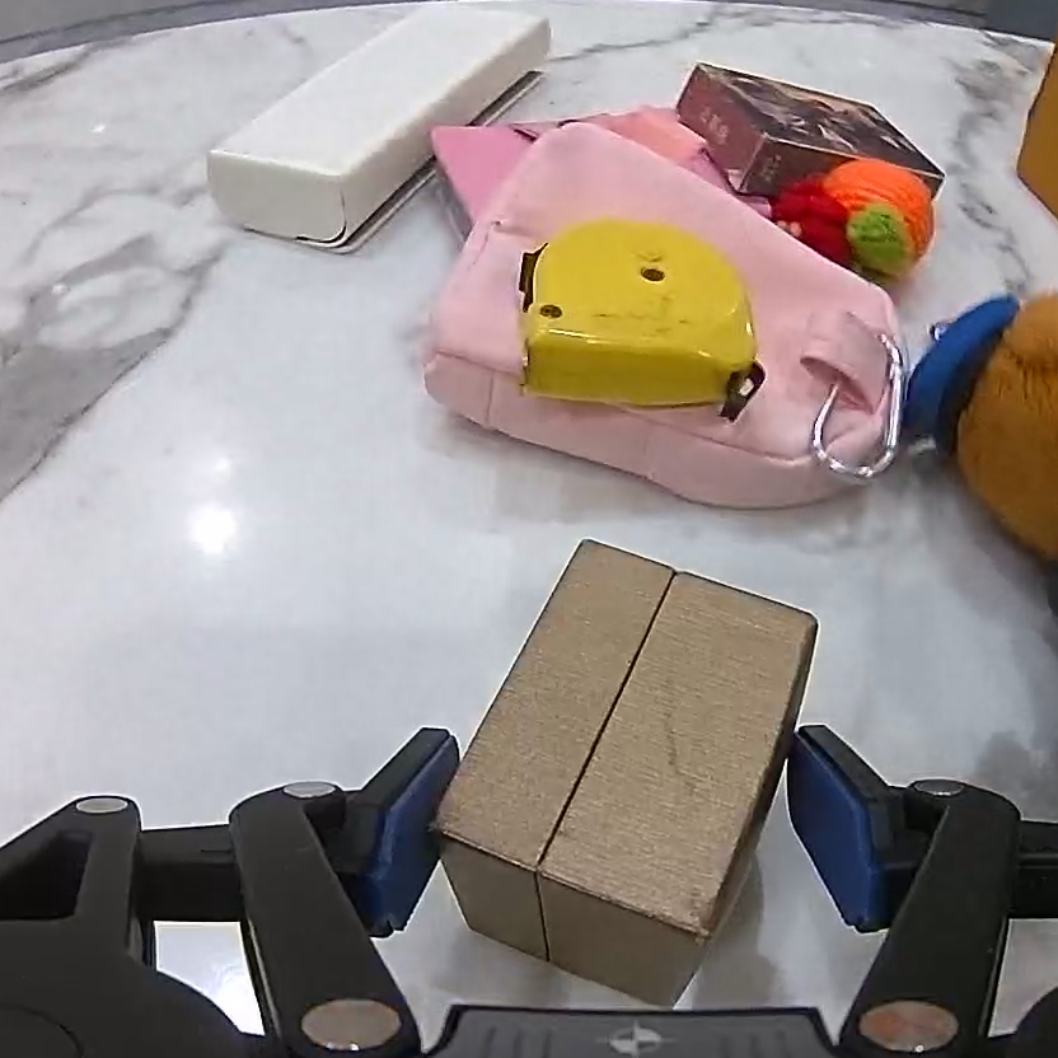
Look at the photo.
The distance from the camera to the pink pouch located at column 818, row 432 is 22.0 centimetres.
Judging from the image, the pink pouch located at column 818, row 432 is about 11.6 centimetres long.
